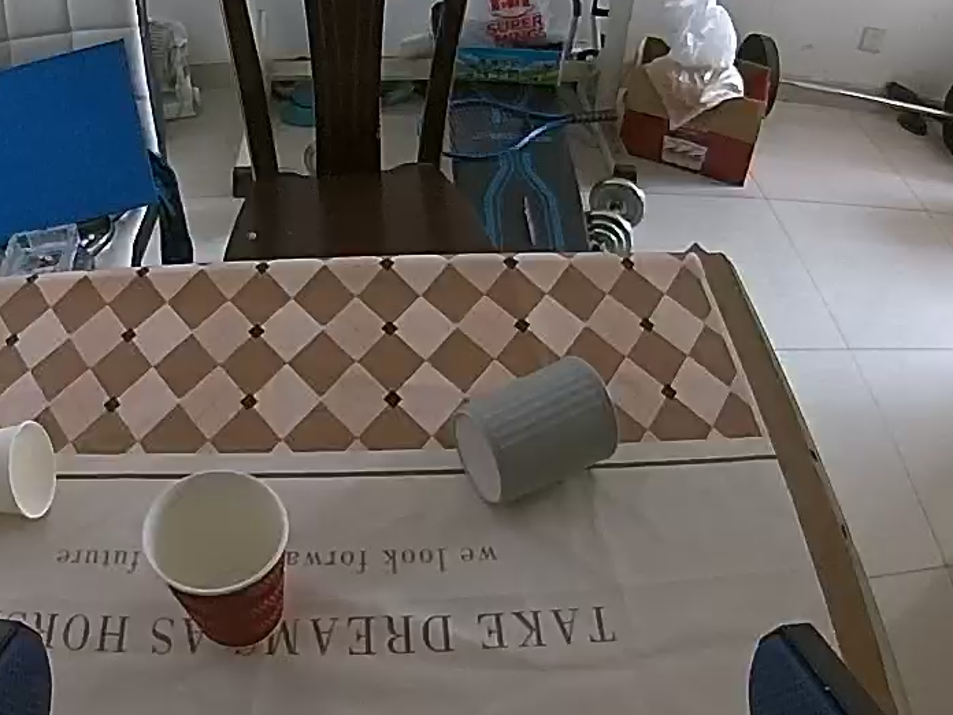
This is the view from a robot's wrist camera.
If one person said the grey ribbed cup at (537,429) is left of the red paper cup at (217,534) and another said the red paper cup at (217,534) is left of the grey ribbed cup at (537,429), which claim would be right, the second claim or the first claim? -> The second claim.
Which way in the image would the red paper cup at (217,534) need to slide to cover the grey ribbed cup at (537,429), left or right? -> Right.
